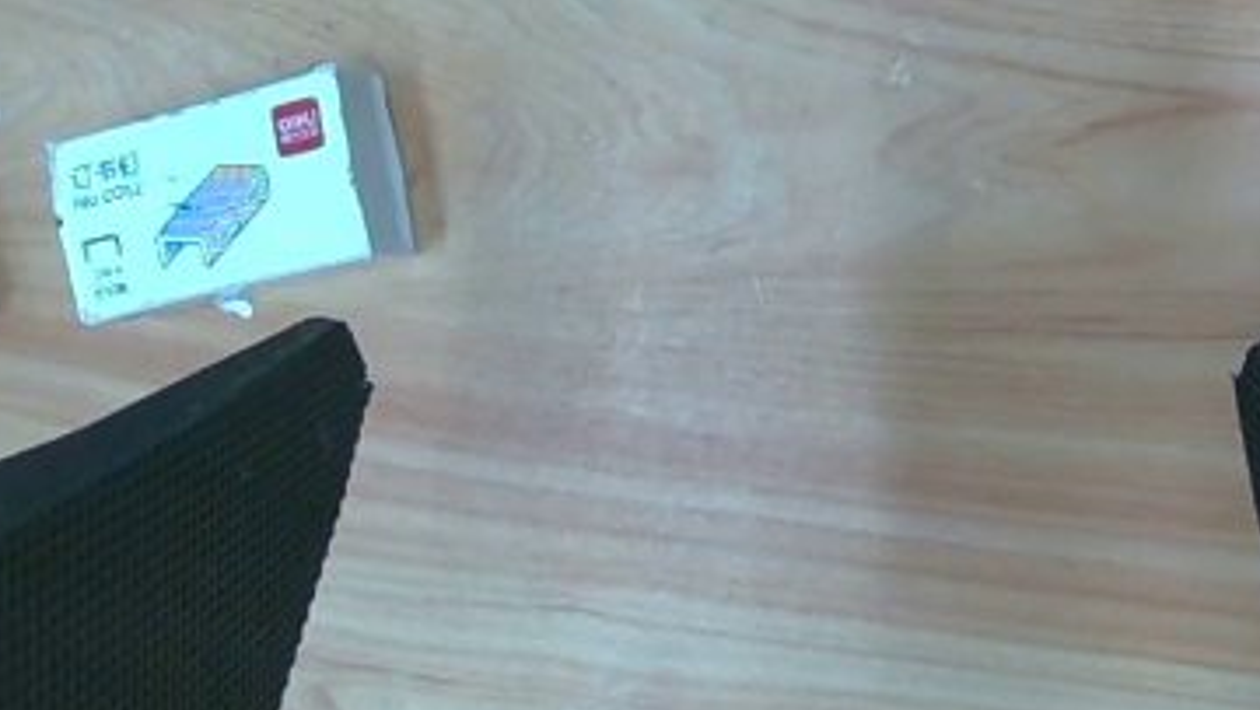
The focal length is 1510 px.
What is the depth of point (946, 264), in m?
0.230
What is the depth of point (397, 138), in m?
0.251
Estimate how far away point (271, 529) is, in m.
0.128
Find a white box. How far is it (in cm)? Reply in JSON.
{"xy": [222, 197], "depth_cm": 24.0}
